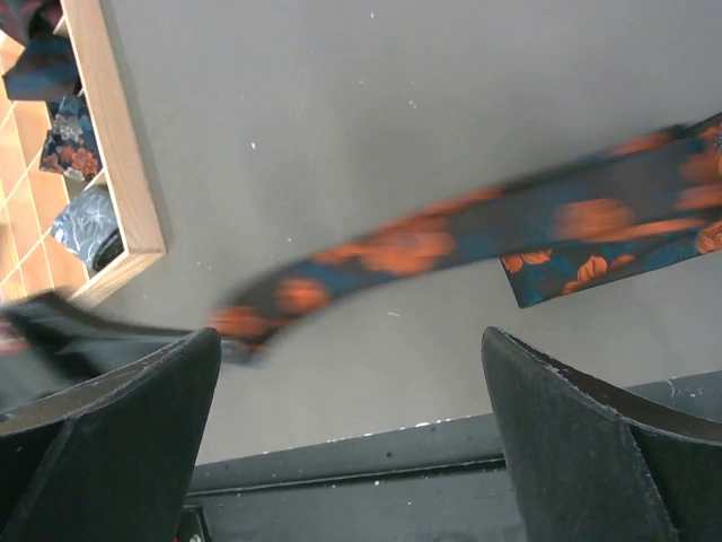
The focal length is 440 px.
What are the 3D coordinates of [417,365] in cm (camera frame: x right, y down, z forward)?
(4.6, 7.3, 35.5)

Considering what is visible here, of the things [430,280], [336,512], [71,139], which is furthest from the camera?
[71,139]

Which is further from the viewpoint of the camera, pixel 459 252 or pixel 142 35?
pixel 142 35

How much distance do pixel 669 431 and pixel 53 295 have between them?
317 millimetres

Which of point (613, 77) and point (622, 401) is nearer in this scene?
point (622, 401)

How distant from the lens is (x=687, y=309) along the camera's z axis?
250 mm

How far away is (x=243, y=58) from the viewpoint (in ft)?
1.458

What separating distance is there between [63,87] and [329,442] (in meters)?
0.551

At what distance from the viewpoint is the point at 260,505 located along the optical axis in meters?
0.480

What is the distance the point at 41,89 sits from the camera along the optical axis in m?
0.549

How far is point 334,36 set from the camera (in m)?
0.377

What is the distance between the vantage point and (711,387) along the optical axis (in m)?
0.248

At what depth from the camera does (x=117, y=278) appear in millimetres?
577

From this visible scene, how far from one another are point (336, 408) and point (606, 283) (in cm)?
25.0

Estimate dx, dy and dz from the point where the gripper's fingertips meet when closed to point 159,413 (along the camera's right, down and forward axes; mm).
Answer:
(-43, 12, -47)

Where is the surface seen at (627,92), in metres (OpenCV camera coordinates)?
(0.158, -0.108, 0.258)

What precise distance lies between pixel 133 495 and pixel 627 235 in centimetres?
25.5

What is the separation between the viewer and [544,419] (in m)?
0.101

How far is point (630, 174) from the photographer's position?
0.240 meters

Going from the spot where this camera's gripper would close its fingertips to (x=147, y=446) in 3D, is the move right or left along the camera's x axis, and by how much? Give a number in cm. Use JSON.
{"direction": "left", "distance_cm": 4.3}

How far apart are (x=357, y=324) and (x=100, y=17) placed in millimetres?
559

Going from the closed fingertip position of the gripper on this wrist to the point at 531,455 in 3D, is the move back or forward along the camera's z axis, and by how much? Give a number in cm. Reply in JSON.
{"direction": "back", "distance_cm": 4.1}

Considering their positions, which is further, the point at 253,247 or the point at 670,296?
the point at 253,247

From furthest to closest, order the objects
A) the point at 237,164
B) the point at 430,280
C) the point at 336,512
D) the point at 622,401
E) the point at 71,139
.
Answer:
the point at 71,139, the point at 237,164, the point at 336,512, the point at 430,280, the point at 622,401

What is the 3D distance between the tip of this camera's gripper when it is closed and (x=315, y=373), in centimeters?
28.3

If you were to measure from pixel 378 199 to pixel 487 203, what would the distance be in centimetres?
12.9

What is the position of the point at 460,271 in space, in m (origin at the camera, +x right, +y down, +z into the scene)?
(0.074, -0.002, 0.328)
